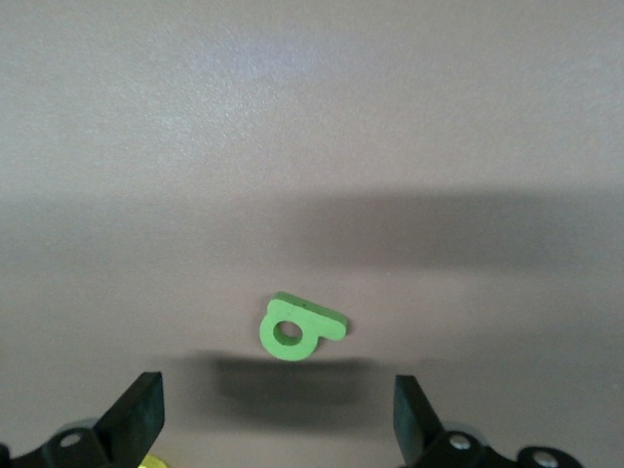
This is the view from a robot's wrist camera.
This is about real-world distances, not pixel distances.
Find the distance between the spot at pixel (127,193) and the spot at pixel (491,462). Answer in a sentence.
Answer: In the real scene, the spot at pixel (127,193) and the spot at pixel (491,462) are separated by 15.6 cm, point to point.
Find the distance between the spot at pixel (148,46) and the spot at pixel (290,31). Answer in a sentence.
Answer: In the real scene, the spot at pixel (148,46) and the spot at pixel (290,31) are separated by 5.6 cm, point to point.
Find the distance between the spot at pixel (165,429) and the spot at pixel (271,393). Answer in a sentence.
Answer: In the real scene, the spot at pixel (165,429) and the spot at pixel (271,393) are separated by 5.5 cm, point to point.
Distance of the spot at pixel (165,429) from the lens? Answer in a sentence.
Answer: In camera coordinates, the spot at pixel (165,429) has a depth of 18.0 cm.
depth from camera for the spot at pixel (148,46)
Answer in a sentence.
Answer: The photo places the spot at pixel (148,46) at a depth of 15.2 cm.
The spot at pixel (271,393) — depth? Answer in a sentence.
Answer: Looking through the camera, the spot at pixel (271,393) is about 17.2 cm away.
